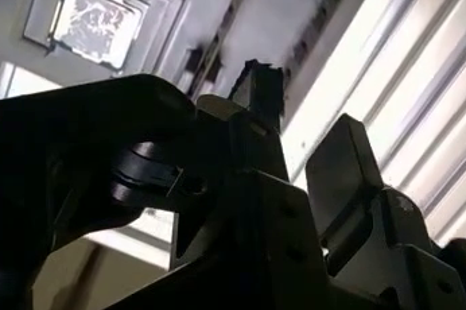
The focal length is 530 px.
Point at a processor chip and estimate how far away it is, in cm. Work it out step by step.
Location: (98, 20)
Edge pixels: (61, 5), (134, 40)
Span in the image = sqrt((134 - 61)**2 + (40 - 5)**2) = 81 px
True span ~ 3.5 cm
Distance = focal length * true span / span in the image = 530 * 3.5 / 81 = 22.9 cm
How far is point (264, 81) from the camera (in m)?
0.138
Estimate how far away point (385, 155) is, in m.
0.292
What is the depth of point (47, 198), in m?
0.076
